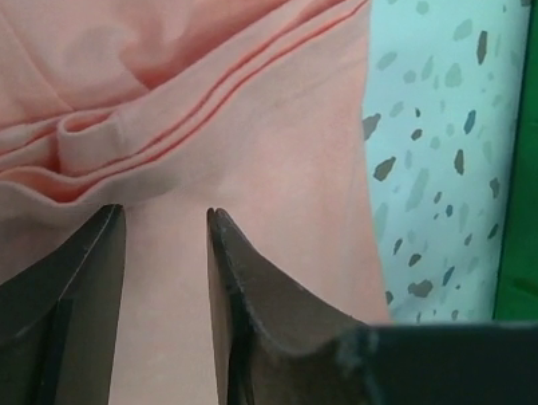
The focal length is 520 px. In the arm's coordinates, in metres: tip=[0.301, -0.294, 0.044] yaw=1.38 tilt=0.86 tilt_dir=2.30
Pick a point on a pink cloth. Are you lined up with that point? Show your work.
Pink cloth: at (38, 14)
Where the gripper would land, going straight down: (138, 204)
Gap right in the picture: about -0.028 m
Gap up in the picture: about 0.056 m
Picture right, in the arm's axes = (cos(yaw), sin(yaw)) = (cos(1.38), sin(1.38)) = (0.190, 0.982)
Picture up, in the arm's axes = (-sin(yaw), cos(yaw)) = (-0.982, 0.190)
Move = gap right * picture right + gap up * picture up = -0.028 * (0.190, 0.982) + 0.056 * (-0.982, 0.190) = (-0.060, -0.017) m
Goal = tip + move = (0.301, -0.294) + (-0.060, -0.017) = (0.241, -0.311) m
Distance to move = sqrt((-0.060)^2 + (-0.017)^2) = 0.062 m
Lined up (within 0.02 m)? 0.062 >= 0.02, so no
